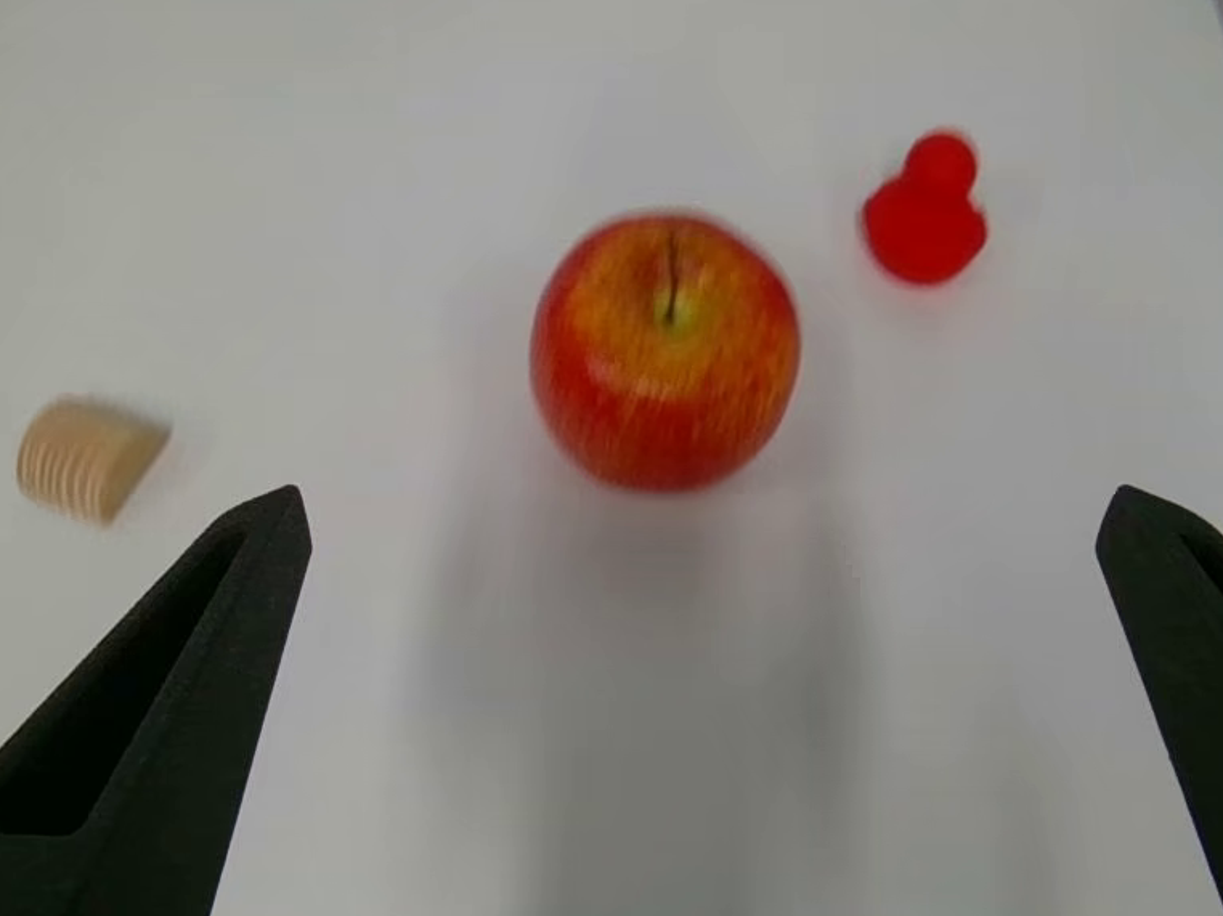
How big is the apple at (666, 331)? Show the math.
Physical span: about 7.9 cm
Edge pixels: (666, 214), (666, 491)
Span in the image = 491 - 214 = 277 px
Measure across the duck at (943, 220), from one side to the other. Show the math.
Physical span: about 4.1 cm
Edge pixels: (892, 176), (978, 251)
Span in the image = sqrt((978 - 892)^2 + (251 - 176)^2) = 114 px
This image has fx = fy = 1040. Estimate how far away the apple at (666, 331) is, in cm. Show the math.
Depth = focal length * physical span / span in the image = 1040 * 7.9 / 277 = 29.7 cm
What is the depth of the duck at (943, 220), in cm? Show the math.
Depth = focal length * physical span / span in the image = 1040 * 4.1 / 114 = 37.4 cm
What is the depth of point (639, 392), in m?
0.284
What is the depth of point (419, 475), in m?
0.333
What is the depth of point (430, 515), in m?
0.326
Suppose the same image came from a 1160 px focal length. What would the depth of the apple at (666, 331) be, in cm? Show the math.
Depth = focal length * physical span / span in the image = 1160 * 7.9 / 277 = 33.1 cm
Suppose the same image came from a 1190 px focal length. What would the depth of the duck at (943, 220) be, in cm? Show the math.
Depth = focal length * physical span / span in the image = 1190 * 4.1 / 114 = 42.8 cm
